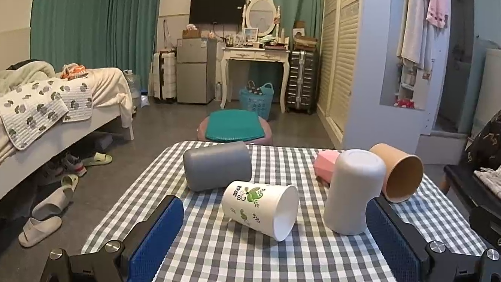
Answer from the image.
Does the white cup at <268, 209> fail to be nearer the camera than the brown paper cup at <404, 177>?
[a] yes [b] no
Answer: b
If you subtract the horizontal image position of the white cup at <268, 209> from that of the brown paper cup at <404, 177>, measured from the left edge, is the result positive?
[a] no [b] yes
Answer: b
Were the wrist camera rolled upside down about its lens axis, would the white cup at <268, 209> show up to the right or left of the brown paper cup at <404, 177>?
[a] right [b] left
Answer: a
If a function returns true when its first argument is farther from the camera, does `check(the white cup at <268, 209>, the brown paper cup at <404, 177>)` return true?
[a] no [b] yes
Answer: a
